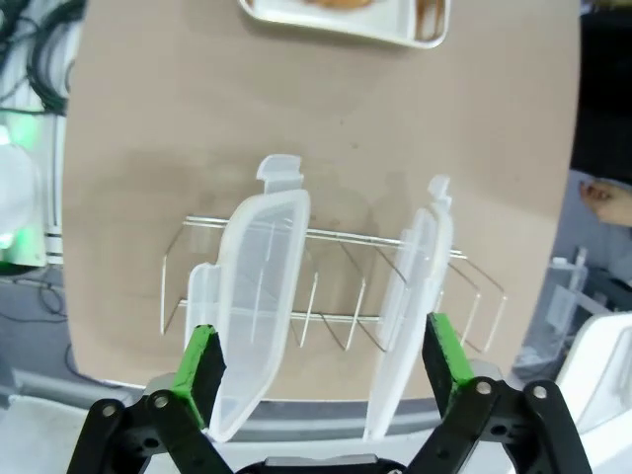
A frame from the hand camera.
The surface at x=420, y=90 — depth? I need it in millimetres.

334 millimetres

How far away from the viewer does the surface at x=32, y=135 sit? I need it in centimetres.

38.0 centimetres

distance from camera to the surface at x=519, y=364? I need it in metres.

1.506 metres

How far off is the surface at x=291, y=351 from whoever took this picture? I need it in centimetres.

38.7 centimetres

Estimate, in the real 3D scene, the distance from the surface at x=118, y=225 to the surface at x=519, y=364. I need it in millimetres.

1792 millimetres

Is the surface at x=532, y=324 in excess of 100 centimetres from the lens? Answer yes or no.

Yes

